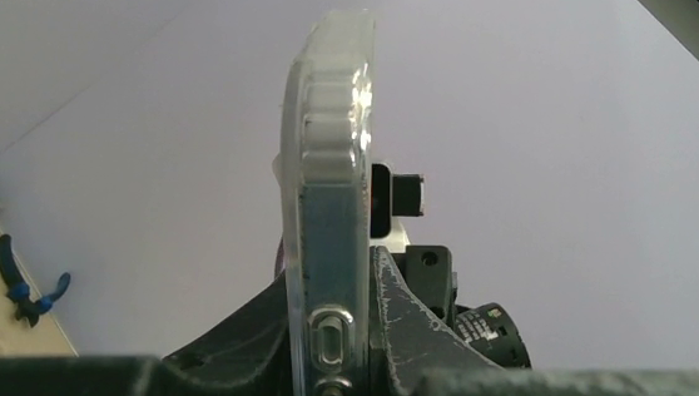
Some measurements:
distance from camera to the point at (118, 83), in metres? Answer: Estimated at 0.859 metres.
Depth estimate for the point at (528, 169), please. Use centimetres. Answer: 74.6 centimetres or so.
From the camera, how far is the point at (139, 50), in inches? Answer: 33.9 inches or so.
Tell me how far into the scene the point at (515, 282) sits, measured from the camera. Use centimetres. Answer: It's 73.3 centimetres away.
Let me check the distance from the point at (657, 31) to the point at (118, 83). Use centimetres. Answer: Best guess: 82.1 centimetres.
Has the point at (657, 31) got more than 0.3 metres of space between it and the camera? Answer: yes
